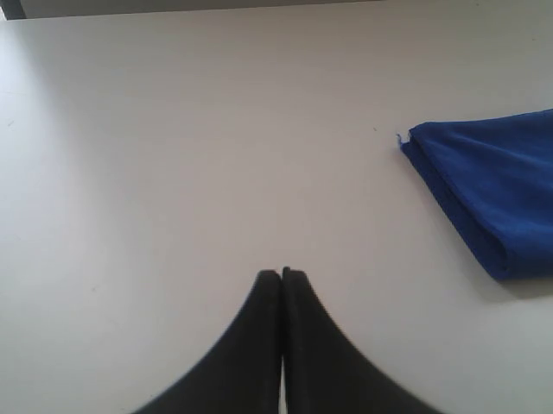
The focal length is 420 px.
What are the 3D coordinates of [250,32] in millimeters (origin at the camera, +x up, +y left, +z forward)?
(219, 35, 600)

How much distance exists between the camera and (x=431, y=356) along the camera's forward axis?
0.770 ft

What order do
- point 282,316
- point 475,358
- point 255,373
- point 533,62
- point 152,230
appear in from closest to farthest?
point 255,373 → point 282,316 → point 475,358 → point 152,230 → point 533,62

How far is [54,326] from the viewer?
24.9cm

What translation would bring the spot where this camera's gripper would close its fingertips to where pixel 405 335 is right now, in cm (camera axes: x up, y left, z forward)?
(-5.3, -7.2, 12.4)

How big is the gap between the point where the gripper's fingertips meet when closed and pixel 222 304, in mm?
149

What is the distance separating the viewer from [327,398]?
6.2 centimetres

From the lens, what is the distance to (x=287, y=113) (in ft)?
1.41

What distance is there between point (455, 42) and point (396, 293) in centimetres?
41.3

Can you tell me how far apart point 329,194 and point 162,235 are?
0.428 feet

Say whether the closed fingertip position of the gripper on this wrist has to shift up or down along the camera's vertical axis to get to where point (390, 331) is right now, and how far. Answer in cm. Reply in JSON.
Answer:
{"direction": "down", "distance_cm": 5.1}

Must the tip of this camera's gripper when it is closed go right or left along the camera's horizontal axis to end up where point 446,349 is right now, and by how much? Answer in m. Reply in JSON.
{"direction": "right", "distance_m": 0.093}

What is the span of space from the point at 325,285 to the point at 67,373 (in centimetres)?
15.2

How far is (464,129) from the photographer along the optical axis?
36.2cm

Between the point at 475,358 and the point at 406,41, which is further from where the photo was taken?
the point at 406,41

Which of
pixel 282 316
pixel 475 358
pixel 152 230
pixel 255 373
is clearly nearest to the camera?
pixel 255 373

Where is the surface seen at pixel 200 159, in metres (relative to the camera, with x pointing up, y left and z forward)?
(0.025, 0.065, 0.373)

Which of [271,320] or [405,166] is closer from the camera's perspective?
[271,320]

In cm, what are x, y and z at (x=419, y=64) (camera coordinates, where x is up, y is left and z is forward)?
(14.7, -17.1, 50.9)

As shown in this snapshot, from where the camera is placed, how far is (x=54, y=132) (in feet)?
1.33

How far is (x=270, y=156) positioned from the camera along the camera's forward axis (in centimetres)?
37.4

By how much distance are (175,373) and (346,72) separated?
1.248ft

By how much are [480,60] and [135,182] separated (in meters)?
0.42

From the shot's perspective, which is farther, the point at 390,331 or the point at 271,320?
the point at 390,331

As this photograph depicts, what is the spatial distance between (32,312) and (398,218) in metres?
0.25

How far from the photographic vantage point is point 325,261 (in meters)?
0.28

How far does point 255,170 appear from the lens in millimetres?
359
